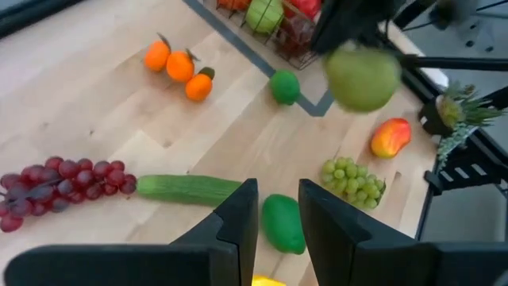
Input: If you stood in front of the camera looking at it, would the green pear at (362, 71) be on your right?
Output: No.
Input: If you index the photo as a matrix with rows counted from the top, does the light green fruit at (265, 12) sit in a later row than the green pear at (362, 71)?
Output: No.
Input: Would someone who claims the green pear at (362, 71) lies left of the image centre be mistaken?
Output: Yes.
Input: A rope from the camera is just long enough to reach the light green fruit at (265, 12). Would it reach the green pear at (362, 71) too?
Output: Yes.
